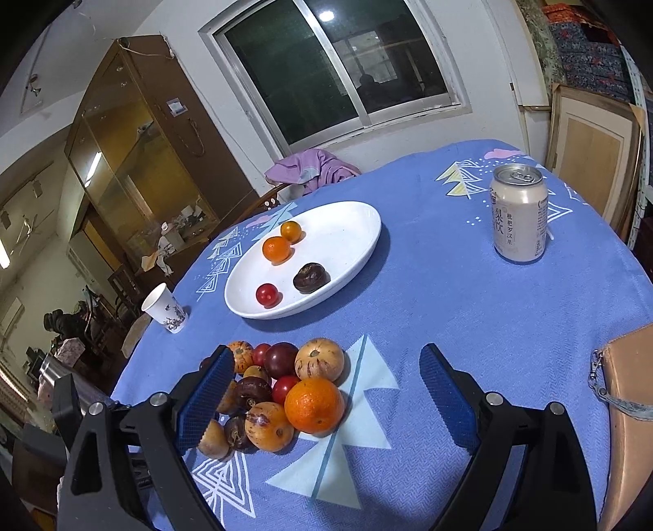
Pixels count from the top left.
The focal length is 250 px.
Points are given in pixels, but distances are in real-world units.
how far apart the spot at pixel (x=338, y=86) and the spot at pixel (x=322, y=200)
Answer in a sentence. The straight-line distance between the spot at pixel (x=338, y=86) and the spot at pixel (x=322, y=200) is 108 centimeters.
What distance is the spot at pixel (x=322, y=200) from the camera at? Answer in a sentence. From where the picture was taken, the spot at pixel (x=322, y=200) is about 54 centimeters away.
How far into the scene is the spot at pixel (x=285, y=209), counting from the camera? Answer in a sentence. The spot at pixel (x=285, y=209) is at a depth of 62 centimeters.
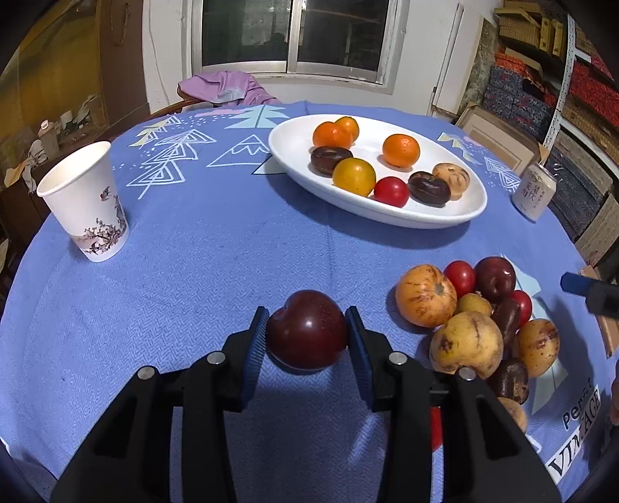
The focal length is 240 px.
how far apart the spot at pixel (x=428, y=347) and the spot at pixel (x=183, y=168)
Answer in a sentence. The straight-line distance between the spot at pixel (x=428, y=347) and the spot at pixel (x=183, y=168) is 30 centimeters.
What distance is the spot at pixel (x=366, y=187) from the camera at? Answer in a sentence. From where the picture was taken, the spot at pixel (x=366, y=187) is about 19 centimeters away.
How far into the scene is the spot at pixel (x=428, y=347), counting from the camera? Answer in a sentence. The spot at pixel (x=428, y=347) is at a depth of 13 centimeters.
